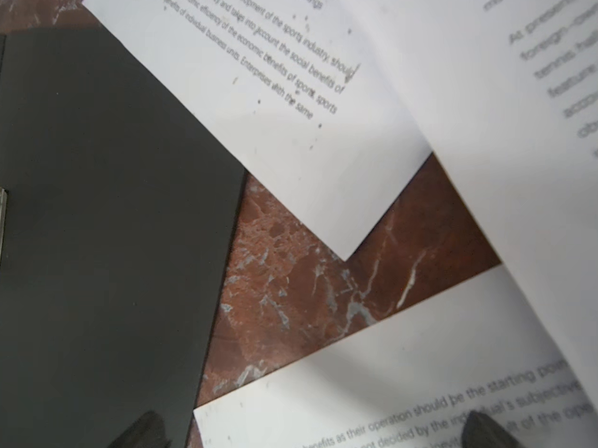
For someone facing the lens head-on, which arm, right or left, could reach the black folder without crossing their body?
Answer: right
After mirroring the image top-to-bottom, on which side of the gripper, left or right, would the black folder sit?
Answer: left
